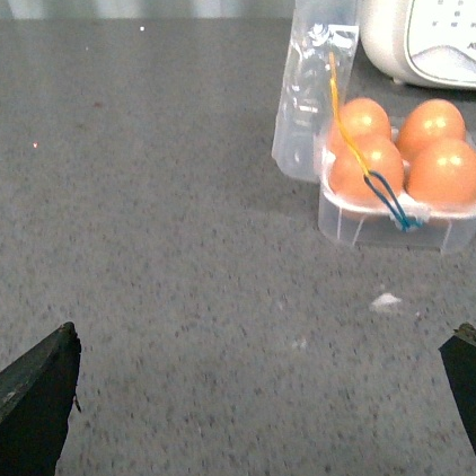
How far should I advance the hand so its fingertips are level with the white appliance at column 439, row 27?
~34.2 centimetres
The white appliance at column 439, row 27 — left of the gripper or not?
nope
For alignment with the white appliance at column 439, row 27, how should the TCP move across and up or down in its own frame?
right 17.8 centimetres; up 4.0 centimetres
